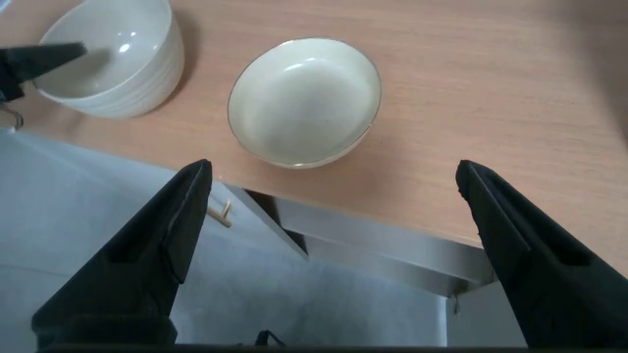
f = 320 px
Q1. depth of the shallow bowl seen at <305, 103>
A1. 12.6 in

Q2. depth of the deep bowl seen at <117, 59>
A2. 14.4 in

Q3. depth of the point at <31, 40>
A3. 17.2 in

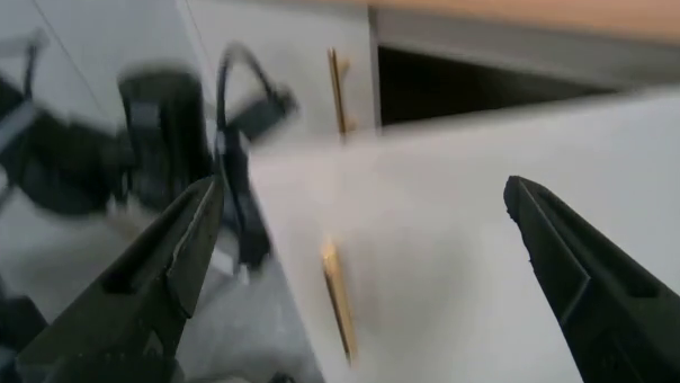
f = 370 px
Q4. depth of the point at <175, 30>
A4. 26.8 in

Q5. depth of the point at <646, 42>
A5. 11.2 in

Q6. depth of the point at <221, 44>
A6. 25.6 in

